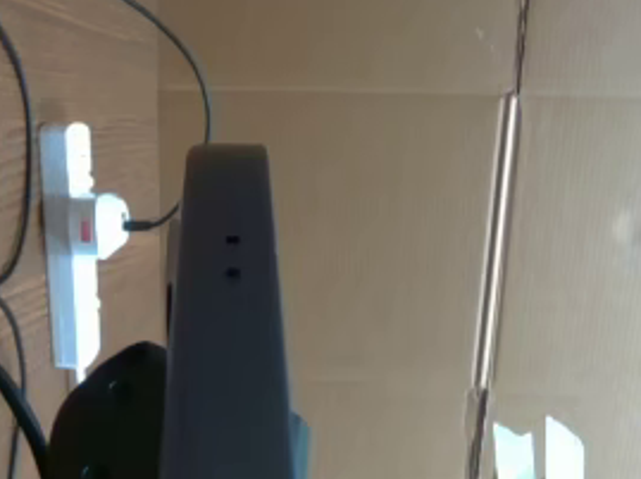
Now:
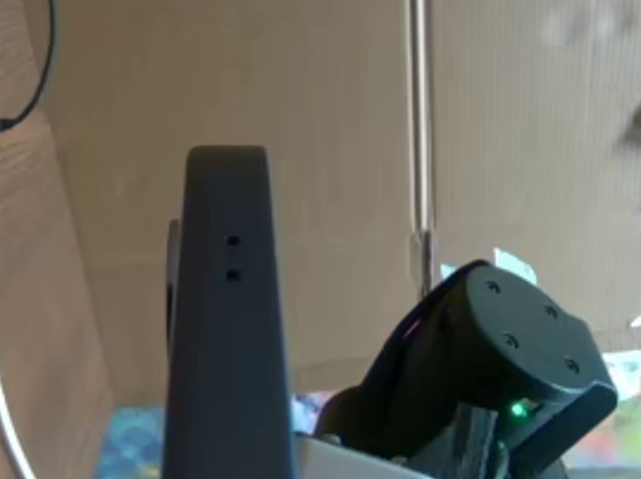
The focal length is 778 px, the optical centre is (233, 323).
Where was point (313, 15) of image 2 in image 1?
[408, 182]
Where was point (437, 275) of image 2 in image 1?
[489, 430]
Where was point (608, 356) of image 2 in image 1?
out of view
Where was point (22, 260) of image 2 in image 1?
[119, 348]
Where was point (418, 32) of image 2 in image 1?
[499, 210]
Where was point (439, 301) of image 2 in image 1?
moved
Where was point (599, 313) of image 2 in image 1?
out of view
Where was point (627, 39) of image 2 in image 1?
out of view
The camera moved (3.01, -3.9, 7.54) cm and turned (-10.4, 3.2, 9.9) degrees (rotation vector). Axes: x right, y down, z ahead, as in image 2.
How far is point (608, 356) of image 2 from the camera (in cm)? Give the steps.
Match in image 1: out of view, so can't triangulate
Depth ~ 105.0 cm
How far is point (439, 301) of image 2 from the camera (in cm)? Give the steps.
Match in image 1: it moved, so can't triangulate
Depth ~ 27.8 cm
